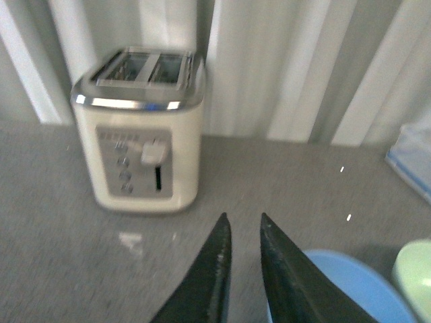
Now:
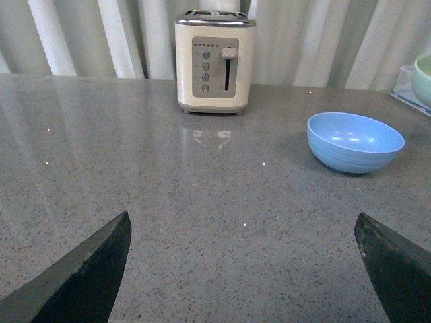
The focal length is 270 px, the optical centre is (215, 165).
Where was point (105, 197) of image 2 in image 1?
out of view
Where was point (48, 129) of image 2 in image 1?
out of view
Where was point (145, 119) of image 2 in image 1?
[41, 226]
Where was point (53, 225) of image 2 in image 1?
out of view
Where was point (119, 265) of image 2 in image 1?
on the gripper
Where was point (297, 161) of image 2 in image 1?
out of view
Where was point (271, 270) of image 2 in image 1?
out of view
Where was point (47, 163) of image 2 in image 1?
out of view
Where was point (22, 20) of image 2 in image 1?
out of view
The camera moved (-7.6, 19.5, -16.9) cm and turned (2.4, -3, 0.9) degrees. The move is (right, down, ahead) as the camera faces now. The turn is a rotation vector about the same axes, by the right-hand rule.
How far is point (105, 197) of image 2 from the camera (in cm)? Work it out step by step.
Same point in image 1: out of view, so can't triangulate
Depth ≈ 33.1 cm
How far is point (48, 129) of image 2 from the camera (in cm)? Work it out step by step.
Same point in image 1: out of view, so can't triangulate
Depth ≈ 48.3 cm
